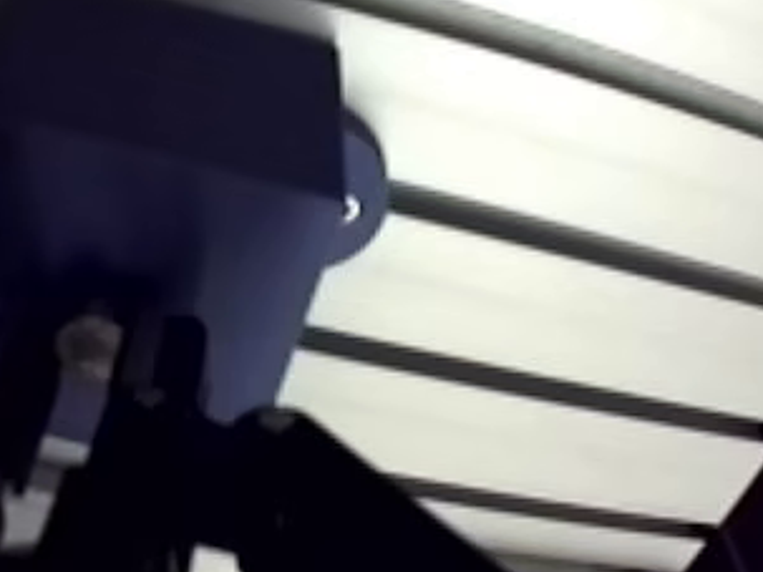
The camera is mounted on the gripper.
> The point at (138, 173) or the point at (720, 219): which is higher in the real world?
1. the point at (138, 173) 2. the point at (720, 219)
1
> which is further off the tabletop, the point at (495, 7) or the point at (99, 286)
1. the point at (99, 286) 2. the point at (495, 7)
1
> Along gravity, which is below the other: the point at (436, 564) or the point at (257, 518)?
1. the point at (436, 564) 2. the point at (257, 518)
2
